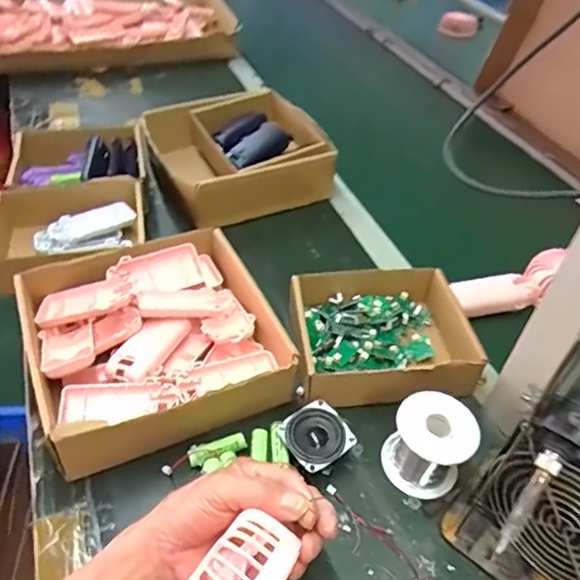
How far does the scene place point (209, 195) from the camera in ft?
2.18

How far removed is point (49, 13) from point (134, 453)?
896 millimetres

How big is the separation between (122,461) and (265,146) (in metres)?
0.45

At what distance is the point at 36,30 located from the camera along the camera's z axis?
39.48 inches

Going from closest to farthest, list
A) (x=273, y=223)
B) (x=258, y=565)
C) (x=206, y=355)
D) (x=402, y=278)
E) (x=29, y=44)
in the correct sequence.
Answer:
1. (x=258, y=565)
2. (x=206, y=355)
3. (x=402, y=278)
4. (x=273, y=223)
5. (x=29, y=44)

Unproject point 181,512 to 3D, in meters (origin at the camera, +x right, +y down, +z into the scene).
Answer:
(-0.073, 0.149, 0.372)

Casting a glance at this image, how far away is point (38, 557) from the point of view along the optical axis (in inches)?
15.94

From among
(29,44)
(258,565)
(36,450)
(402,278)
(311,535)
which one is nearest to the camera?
(258,565)

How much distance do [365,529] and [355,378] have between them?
12.4 centimetres

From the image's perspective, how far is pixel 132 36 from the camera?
1.01m

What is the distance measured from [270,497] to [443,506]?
6.73 inches

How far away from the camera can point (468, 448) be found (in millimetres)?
434

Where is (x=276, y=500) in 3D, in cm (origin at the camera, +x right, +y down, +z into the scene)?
(-0.9, 13.7, 35.9)

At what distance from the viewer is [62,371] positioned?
472 mm

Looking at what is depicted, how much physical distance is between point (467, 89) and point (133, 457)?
2.835ft

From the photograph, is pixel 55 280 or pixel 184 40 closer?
pixel 55 280

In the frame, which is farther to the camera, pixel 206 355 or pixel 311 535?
pixel 206 355

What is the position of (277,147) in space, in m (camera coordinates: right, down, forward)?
(-0.017, -0.193, 0.752)

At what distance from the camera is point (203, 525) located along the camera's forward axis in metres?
0.36

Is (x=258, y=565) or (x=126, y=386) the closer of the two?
(x=258, y=565)

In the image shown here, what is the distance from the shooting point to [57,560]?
40.8cm

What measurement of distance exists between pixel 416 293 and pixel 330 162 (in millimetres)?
221

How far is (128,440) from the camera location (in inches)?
17.51
